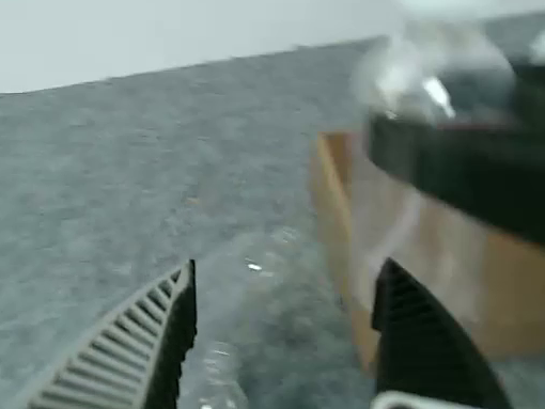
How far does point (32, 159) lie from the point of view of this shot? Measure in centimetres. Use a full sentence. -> The estimated depth of point (32, 159) from the camera is 34.5cm.
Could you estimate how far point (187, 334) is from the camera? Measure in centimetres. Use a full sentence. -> The estimated depth of point (187, 334) from the camera is 11.5cm.
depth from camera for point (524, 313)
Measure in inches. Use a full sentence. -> Point (524, 313) appears at a camera distance of 10.8in.
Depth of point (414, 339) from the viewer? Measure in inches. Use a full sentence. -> Point (414, 339) is at a depth of 3.8in.
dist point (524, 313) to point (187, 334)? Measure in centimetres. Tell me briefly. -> Straight-line distance, point (524, 313) to point (187, 334): 22.6cm.
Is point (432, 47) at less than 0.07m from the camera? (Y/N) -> N.
